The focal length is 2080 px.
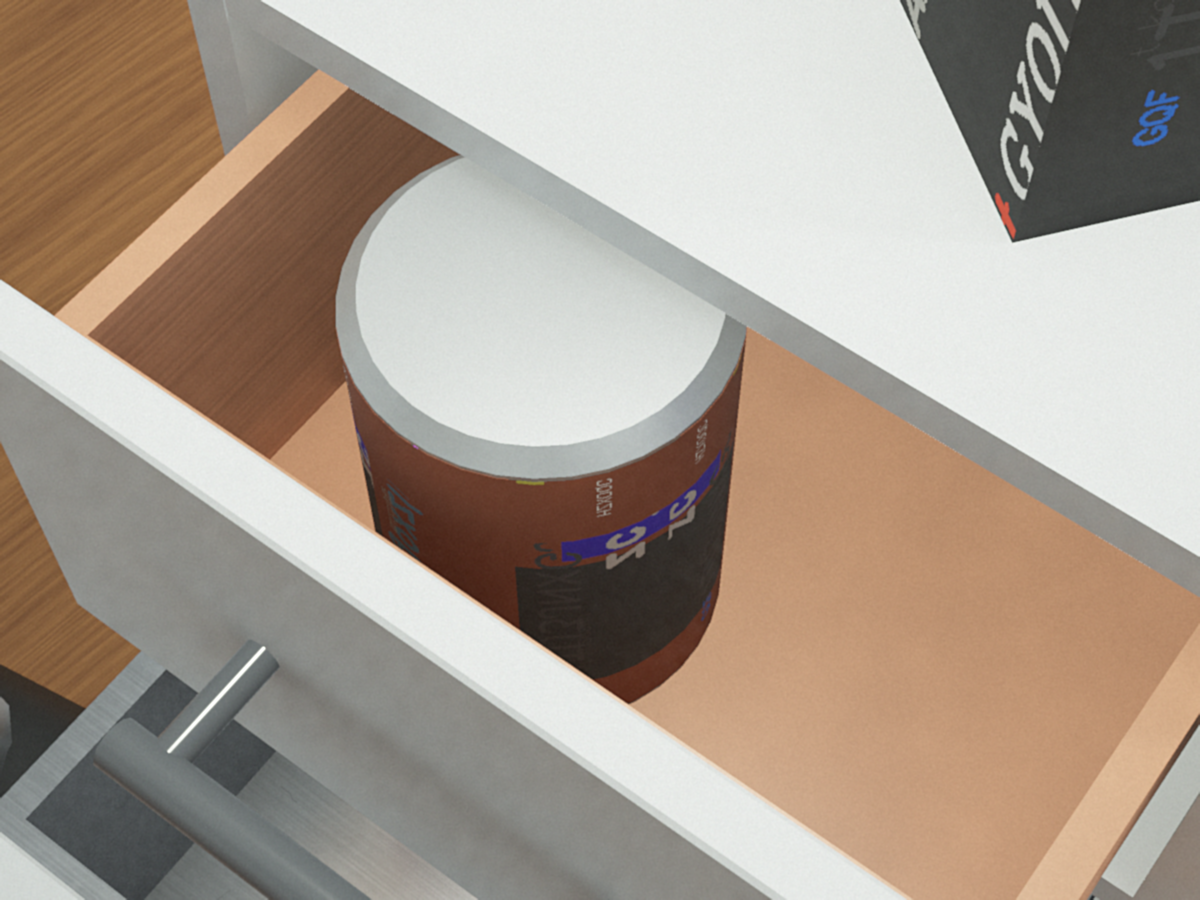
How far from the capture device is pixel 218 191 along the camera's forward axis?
0.406 meters

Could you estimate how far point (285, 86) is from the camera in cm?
42.9

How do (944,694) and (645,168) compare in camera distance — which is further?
(944,694)

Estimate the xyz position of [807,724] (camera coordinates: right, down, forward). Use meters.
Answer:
(0.044, 0.059, 0.444)

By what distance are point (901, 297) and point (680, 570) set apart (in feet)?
0.265

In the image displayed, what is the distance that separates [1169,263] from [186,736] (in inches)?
7.64

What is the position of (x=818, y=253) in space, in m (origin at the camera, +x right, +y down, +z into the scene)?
(0.037, -0.034, 0.356)

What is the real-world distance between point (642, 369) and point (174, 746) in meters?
0.110

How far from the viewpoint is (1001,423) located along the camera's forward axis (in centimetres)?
33.8

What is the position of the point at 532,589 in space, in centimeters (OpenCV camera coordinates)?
(-1.3, 2.6, 38.8)

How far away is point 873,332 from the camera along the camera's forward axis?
347 mm

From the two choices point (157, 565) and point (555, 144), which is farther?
point (157, 565)

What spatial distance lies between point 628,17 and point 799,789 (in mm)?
164

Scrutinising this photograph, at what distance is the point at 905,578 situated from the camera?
1.517ft

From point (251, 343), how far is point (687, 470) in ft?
0.384

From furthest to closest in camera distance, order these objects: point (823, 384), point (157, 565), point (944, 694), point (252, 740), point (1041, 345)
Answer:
point (252, 740) > point (823, 384) > point (944, 694) > point (157, 565) > point (1041, 345)

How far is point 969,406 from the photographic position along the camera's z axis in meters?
0.340

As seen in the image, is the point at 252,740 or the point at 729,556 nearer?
the point at 729,556

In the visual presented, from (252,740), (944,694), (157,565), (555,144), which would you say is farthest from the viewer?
(252,740)

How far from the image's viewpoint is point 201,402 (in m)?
0.438

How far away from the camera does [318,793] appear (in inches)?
22.46

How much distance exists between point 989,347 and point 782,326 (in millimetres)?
35

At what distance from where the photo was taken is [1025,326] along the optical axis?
34.8 cm
